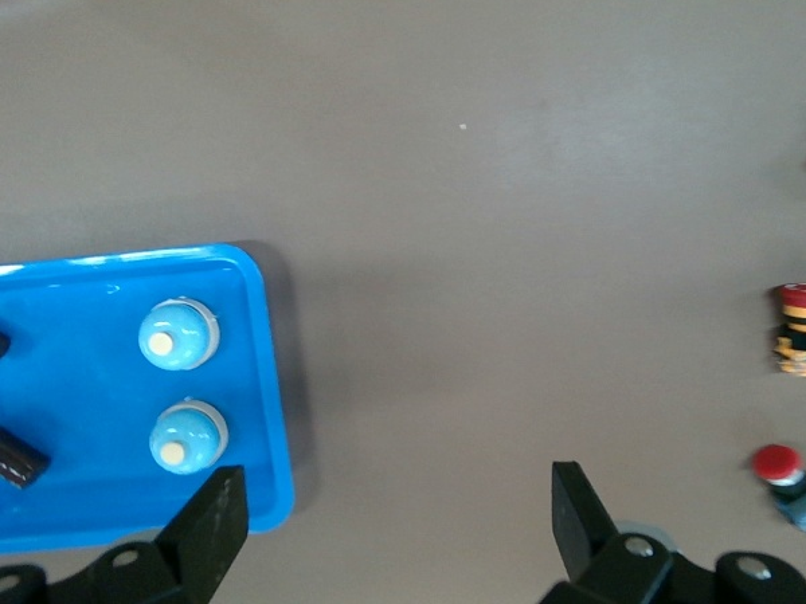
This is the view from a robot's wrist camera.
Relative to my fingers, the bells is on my left.
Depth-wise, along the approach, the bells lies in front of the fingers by twenty-seven centimetres.
